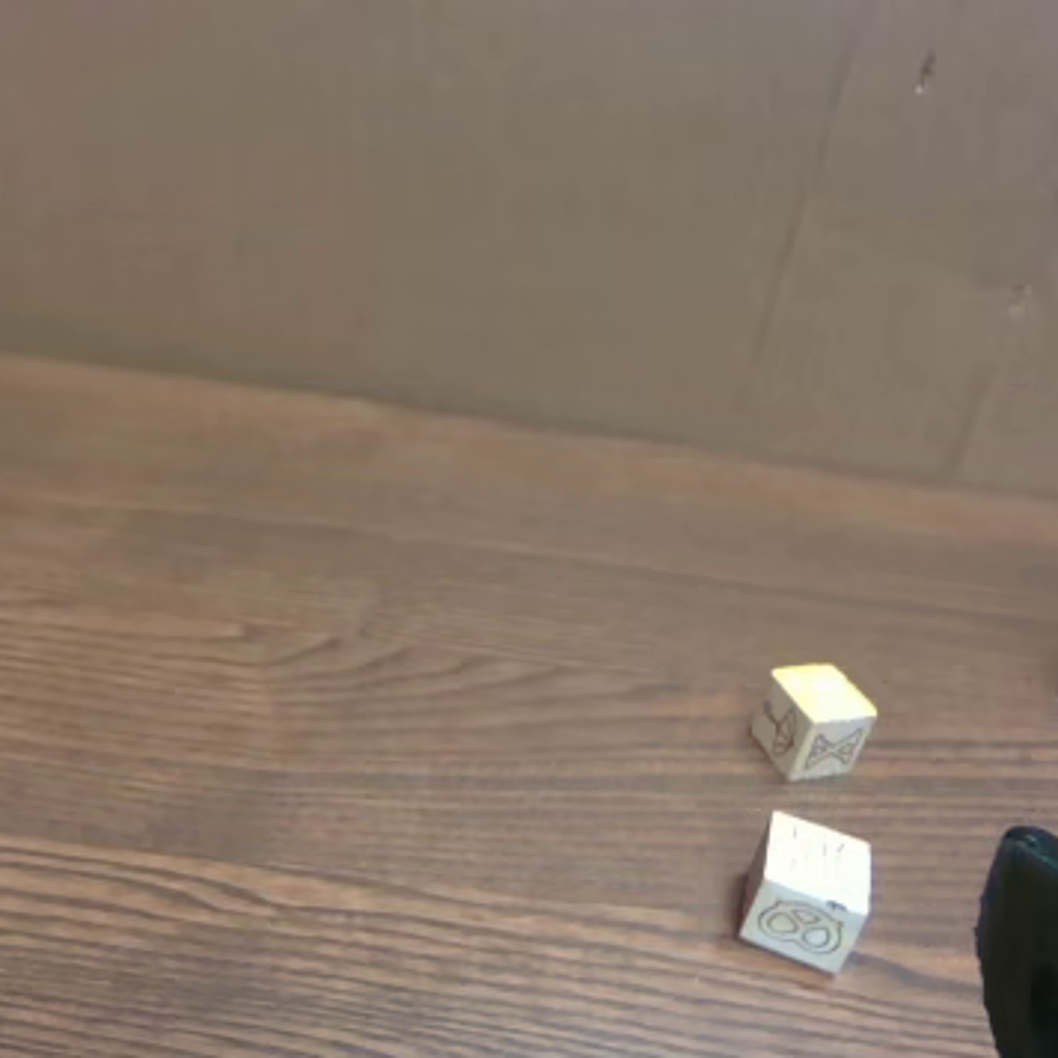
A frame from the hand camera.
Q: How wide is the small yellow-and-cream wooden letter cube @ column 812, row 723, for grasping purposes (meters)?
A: 0.04 m
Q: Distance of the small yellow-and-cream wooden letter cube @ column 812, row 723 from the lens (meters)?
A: 0.35 m
